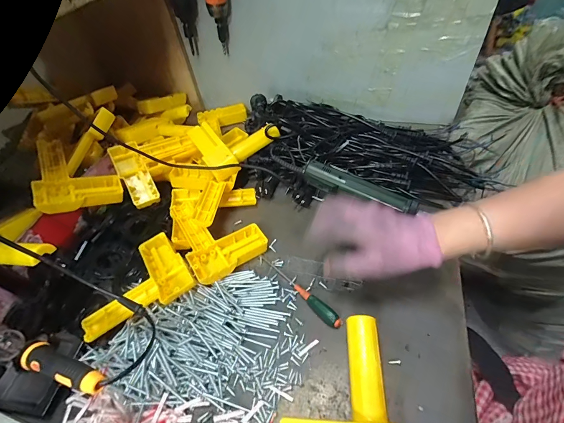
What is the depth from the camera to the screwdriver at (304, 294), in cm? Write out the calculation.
Opposite edges: (261, 257), (340, 326)
Actual size across the line of sight ≈ 14.4 cm
Size in pixels = √((340 − 261)² + (326 − 257)²) = 105 px
Focal length ≈ 300 px
Depth = focal length × actual size ÷ size in pixels = 300 × 14.4 ÷ 105 = 41.1 cm
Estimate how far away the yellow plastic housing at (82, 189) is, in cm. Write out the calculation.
Opposite edges: (31, 187), (123, 187)
Actual size across the line of sight ≈ 15.2 cm
Size in pixels = 123 − 31 = 92 px
Depth = focal length × actual size ÷ size in pixels = 300 × 15.2 ÷ 92 = 49.6 cm
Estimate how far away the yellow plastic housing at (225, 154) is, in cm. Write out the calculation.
Opposite edges: (187, 134), (280, 134)
Actual size across the line of sight ≈ 17.2 cm
Size in pixels = 280 − 187 = 93 px
Depth = focal length × actual size ÷ size in pixels = 300 × 17.2 ÷ 93 = 55.5 cm
